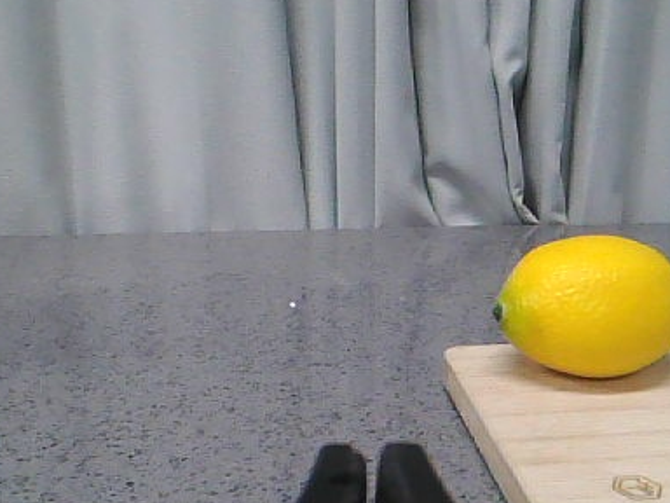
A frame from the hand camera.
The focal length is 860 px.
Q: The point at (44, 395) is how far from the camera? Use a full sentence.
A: The point at (44, 395) lies at roughly 0.429 m from the camera.
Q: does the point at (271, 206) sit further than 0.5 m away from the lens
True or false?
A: true
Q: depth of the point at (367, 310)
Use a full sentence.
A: The point at (367, 310) is at a depth of 0.546 m.
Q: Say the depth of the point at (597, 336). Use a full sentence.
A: The estimated depth of the point at (597, 336) from the camera is 0.361 m.
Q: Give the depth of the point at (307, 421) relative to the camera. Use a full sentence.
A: From the look of it, the point at (307, 421) is 0.396 m from the camera.
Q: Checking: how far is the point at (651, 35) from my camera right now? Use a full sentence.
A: The point at (651, 35) appears at a camera distance of 0.750 m.
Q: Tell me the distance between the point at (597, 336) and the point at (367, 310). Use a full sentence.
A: The straight-line distance between the point at (597, 336) and the point at (367, 310) is 0.206 m.
